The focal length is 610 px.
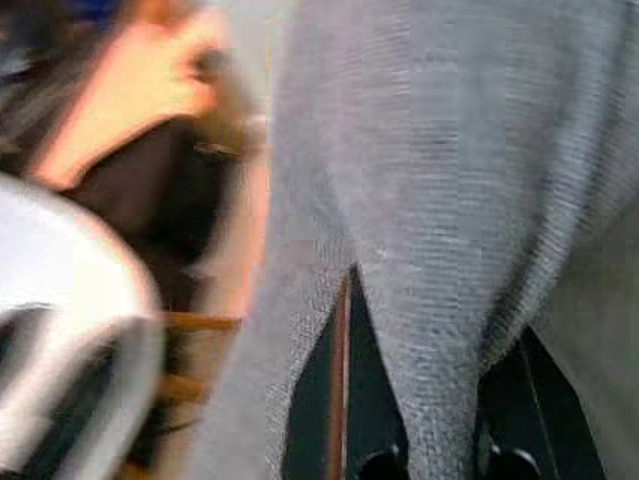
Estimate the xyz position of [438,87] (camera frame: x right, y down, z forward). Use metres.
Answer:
(0.014, -0.018, 0.068)

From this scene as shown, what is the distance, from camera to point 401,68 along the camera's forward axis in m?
0.072

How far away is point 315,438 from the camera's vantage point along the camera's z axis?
0.219 feet

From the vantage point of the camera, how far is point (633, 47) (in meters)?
0.074

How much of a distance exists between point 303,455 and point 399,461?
0.033 ft

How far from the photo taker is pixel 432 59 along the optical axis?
0.233ft

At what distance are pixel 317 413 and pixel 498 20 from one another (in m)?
0.051

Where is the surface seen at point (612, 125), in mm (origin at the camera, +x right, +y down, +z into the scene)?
(36, -14, 71)

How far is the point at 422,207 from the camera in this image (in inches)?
2.45

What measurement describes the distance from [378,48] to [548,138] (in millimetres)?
24

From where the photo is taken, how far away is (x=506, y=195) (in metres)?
0.062

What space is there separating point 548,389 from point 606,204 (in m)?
0.023

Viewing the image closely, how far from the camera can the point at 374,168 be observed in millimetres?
67

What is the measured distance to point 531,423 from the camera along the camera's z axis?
2.69 inches

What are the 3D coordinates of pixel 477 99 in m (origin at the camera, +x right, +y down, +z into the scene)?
(0.018, -0.015, 0.065)

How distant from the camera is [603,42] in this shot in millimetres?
73
